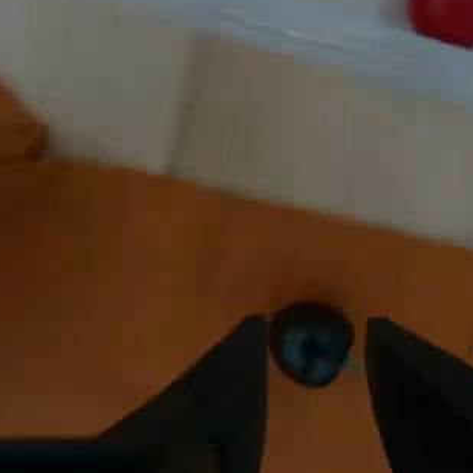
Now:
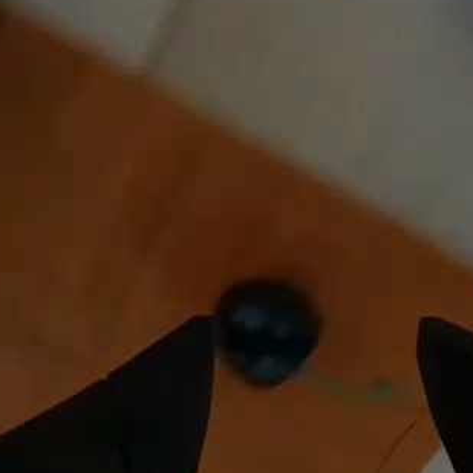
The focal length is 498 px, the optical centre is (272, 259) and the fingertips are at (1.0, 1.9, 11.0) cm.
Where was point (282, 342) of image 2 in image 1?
[326, 346]
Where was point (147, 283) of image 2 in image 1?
[214, 328]
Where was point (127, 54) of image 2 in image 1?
[154, 163]
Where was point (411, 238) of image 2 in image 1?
[407, 238]
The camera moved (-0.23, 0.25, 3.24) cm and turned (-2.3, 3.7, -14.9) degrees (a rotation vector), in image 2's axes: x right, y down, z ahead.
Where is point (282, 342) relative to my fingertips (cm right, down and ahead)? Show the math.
Match in image 1: (326, 346)
Lens distortion: small, but the shift is too small to rely on once the turn is undone
Depth by eye ≈ 12.5 cm
Right of the camera = (x - centre x) · depth / focal length = (282 - 272) · 12.5 / 498 = 0.3 cm
Down from the camera = (y - centre y) · depth / focal length = (342 - 259) · 12.5 / 498 = 2.1 cm
Offset = (right, down, depth) - fingertips = (0.3, 2.1, 12.5) - (1.0, 1.9, 11.0) = (-0.7, 0.2, 1.5) cm
Would the fingertips close on that exact spot? maybe
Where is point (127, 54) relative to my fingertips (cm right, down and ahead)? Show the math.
Match in image 1: (154, 163)
Lens distortion: small
Without the rotation = (154, 163) rotated by (2.3, -3.7, 14.9) degrees = (151, 108)
Parallax in y = 108 - 54 = 54 px
Pixels from centre = 108 - 259 = -151 px
Depth = (focal length · move down - pixels from centre · move ahead) / parallax = (498 · 0.25 - (-151) · 3.24) / 54 = (124.5 - (-489.24)) / 54 = 613.74 / 54 = 11.4 cm
Right of the camera = (x - centre x) · depth / focal length = (127 - 272) · 11.4 / 498 = -3.3 cm
Down from the camera = (y - centre y) · depth / focal length = (54 - 259) · 11.4 / 498 = -4.7 cm
Offset = (right, down, depth) - fingertips = (-3.3, -4.7, 11.4) - (1.0, 1.9, 11.0) = (-4.3, -6.6, 0.4) cm
Would the fingertips close on that exact spot? no
